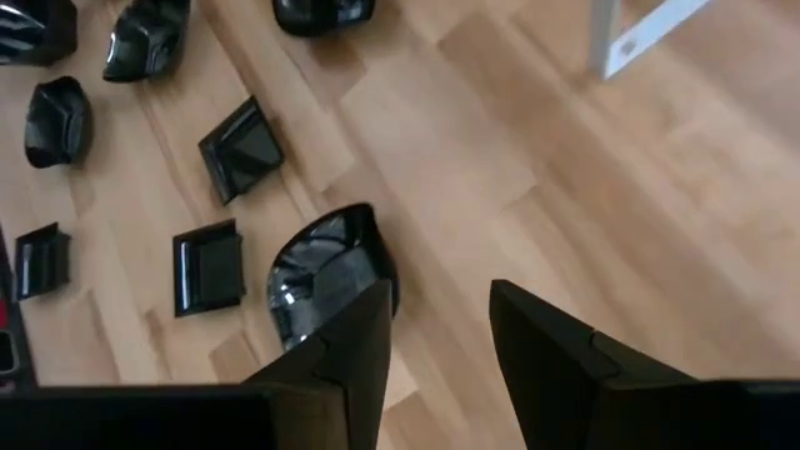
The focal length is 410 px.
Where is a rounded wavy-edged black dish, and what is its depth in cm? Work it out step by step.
Pixel: (59, 126)
Edges: (26, 122), (91, 122)
Apparent size = 91 - 26 = 65 px
Physical size ≈ 6.3 cm
Distance from the camera = focal length · physical size / apparent size = 410 · 6.3 / 65 = 39.7 cm
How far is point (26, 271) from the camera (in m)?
0.37
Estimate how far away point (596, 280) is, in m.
0.22
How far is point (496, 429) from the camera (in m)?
0.23
